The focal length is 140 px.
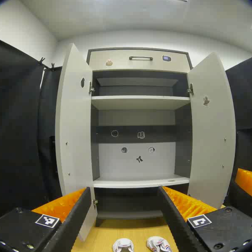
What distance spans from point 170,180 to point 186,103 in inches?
16.81

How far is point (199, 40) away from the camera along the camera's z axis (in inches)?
56.73

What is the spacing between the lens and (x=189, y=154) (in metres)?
0.580

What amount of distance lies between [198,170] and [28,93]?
120.0 centimetres

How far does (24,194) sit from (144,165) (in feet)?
2.981

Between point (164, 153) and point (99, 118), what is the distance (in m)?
0.469

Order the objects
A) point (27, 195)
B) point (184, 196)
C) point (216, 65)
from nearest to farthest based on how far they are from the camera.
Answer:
point (184, 196)
point (216, 65)
point (27, 195)

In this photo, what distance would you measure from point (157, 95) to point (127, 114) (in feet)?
0.760

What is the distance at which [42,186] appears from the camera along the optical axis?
2.727ft

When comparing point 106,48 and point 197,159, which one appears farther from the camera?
point 106,48

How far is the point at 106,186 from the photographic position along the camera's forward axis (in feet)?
1.680

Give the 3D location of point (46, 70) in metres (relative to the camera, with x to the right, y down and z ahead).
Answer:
(-0.734, -0.594, 0.985)

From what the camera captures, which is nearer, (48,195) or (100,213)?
(100,213)

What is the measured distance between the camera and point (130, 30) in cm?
145.5

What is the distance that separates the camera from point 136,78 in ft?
2.228

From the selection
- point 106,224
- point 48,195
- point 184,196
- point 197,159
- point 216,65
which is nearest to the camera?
point 184,196

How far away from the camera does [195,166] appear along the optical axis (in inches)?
18.79

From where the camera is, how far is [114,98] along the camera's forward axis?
0.551 m

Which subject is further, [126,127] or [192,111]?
[126,127]

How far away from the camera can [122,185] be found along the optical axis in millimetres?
513

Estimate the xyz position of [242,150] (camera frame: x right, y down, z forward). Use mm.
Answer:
(915, 206, 743)

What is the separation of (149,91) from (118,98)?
328 mm

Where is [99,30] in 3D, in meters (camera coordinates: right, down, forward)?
(-0.388, -1.570, 1.444)
